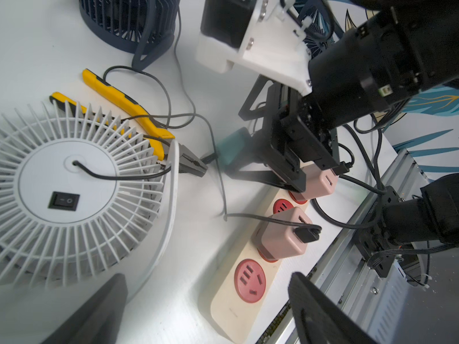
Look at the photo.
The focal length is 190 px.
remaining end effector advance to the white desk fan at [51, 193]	0.04 m
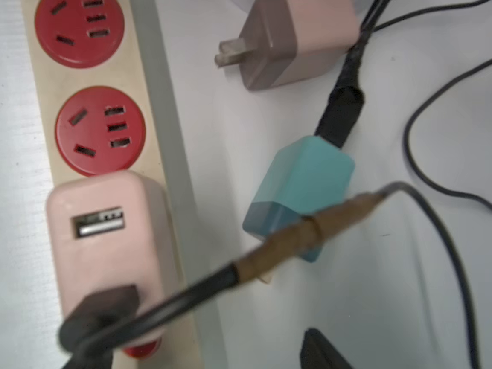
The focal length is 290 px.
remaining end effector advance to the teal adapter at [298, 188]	0.04 m
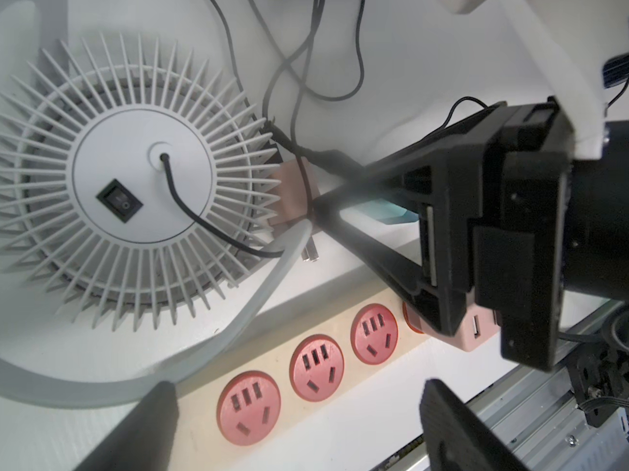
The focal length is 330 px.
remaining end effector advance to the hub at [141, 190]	0.07 m
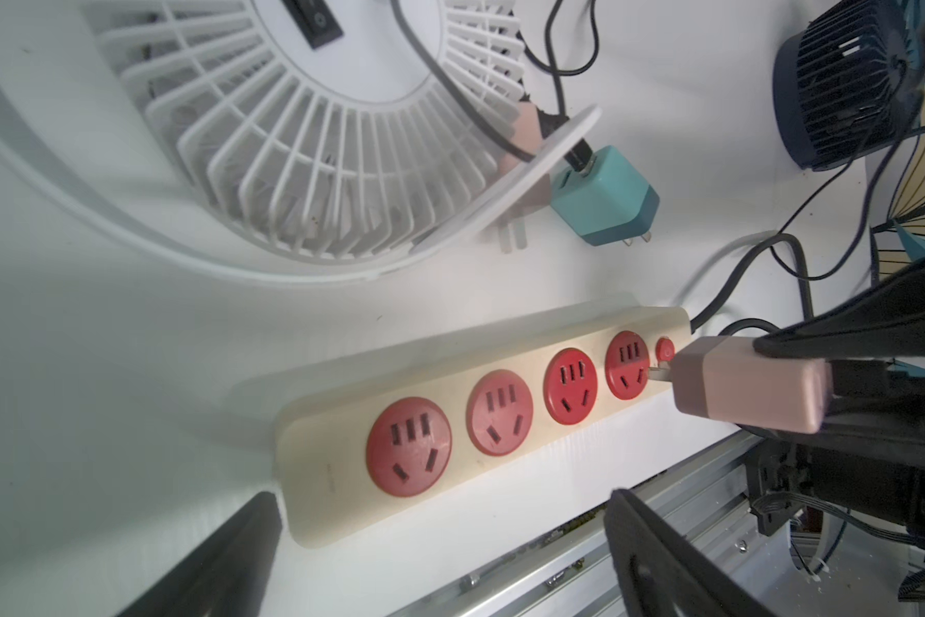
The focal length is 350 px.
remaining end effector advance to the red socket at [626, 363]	0.10 m
